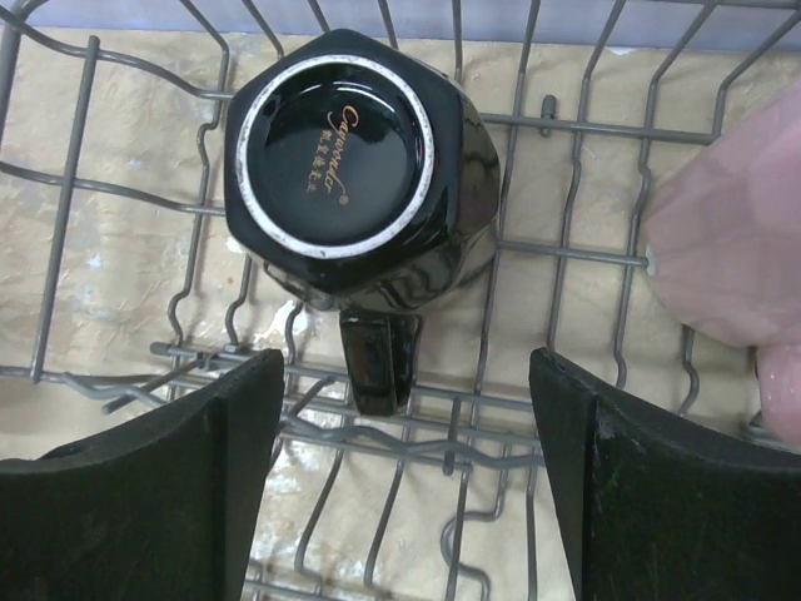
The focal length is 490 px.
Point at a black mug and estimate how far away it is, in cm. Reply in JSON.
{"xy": [357, 163], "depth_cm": 11.4}
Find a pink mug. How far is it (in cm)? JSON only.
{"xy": [732, 238], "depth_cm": 14.8}
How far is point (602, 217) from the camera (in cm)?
21.9
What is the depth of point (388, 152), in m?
0.112
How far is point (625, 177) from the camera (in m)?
0.218
